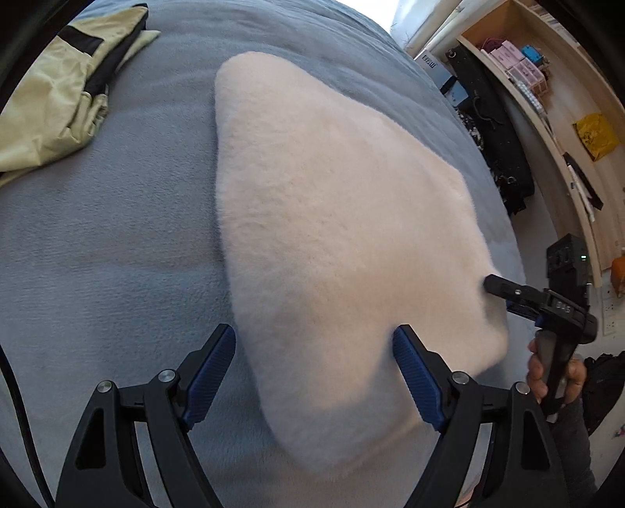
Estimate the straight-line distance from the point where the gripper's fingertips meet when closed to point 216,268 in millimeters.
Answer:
75

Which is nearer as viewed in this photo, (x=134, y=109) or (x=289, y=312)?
(x=289, y=312)

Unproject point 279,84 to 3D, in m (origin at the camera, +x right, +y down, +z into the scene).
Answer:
(-0.022, -0.131, 0.137)

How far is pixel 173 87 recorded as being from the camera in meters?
0.167

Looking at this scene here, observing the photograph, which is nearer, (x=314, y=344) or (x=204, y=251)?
(x=314, y=344)

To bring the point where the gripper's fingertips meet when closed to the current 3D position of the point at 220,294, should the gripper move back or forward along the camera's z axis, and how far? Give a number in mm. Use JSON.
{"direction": "forward", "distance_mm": 20}

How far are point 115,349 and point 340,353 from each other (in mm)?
137

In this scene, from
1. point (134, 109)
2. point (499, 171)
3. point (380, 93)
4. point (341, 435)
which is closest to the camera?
point (341, 435)

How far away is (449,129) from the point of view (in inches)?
17.61

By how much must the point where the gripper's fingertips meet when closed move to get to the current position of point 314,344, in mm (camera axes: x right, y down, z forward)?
(2, -2, -34)

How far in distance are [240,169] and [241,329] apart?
8.3cm

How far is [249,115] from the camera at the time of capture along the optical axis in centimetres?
12.4

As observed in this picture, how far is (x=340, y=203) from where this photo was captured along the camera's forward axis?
115 millimetres

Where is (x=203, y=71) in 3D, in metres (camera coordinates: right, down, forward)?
(-0.123, -0.222, 0.187)

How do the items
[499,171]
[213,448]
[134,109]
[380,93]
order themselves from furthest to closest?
[499,171] > [380,93] > [134,109] > [213,448]

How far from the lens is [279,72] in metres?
0.147

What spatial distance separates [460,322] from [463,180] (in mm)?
206

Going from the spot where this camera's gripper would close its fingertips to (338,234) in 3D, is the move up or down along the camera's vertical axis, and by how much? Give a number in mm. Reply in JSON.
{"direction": "up", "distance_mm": 49}

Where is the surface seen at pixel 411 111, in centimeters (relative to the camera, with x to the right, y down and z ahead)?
(19.8, -30.5, 37.4)

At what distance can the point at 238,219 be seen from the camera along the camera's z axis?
112 mm

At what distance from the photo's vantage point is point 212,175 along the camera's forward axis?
169mm

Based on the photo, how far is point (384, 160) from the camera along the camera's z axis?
0.158 meters

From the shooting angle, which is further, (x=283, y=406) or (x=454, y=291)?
(x=454, y=291)

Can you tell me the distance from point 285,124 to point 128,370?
0.581ft

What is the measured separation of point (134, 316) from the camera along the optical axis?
120 mm

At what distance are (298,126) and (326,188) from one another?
0.146 ft

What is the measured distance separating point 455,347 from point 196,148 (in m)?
0.261
